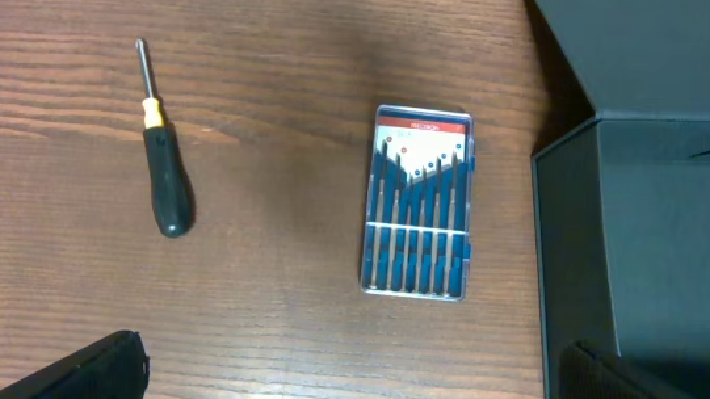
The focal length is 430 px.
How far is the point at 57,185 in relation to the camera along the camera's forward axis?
0.295 meters

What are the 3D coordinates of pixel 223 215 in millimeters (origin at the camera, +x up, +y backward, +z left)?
(-11, -297, 91)

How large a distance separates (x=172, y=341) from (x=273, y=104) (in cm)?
17.8

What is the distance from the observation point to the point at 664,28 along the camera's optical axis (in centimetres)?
29.3

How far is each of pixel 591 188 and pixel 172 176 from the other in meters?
0.263

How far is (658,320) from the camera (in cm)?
29.6

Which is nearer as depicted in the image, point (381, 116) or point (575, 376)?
point (575, 376)

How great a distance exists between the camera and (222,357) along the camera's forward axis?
10.98 inches

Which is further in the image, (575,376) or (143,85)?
(143,85)

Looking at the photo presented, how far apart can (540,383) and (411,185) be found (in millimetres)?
162

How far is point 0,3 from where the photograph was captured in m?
0.319

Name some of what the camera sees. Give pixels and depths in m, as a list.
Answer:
- small black-handled screwdriver [159, 148]: 0.285 m

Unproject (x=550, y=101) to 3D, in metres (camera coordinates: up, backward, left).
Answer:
(0.075, -0.327, -0.150)

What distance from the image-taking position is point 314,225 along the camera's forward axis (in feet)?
0.981

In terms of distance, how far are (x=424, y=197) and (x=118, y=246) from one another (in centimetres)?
21.2

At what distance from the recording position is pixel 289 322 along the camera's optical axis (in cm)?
28.5

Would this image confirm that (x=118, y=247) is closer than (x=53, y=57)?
Yes

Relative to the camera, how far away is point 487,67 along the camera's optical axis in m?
0.329
